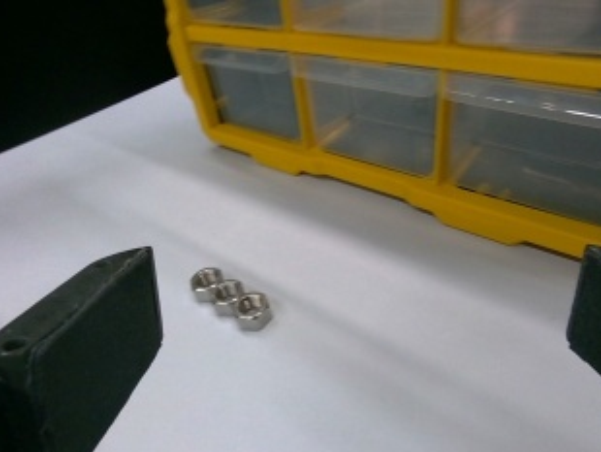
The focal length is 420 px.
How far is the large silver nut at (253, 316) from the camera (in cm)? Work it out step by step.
Physical span ≈ 2.3 cm
Edge pixels: (253, 293), (253, 330)
Span in pixels = 330 − 293 = 37 px
Depth = focal length × physical span / span in pixels = 420 × 2.3 / 37 = 26.1 cm
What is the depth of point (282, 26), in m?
0.304
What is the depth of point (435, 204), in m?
0.296
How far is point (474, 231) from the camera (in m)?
0.286
